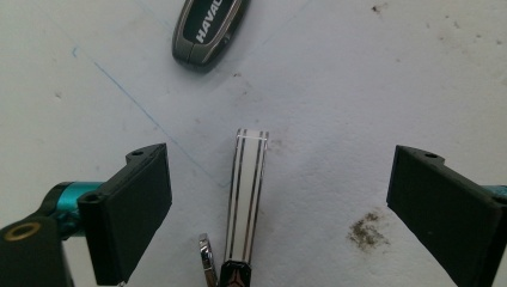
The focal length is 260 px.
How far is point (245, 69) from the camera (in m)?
0.178
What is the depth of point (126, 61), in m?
0.180
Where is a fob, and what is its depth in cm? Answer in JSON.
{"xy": [209, 17], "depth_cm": 17.0}
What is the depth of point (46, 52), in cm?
18.3
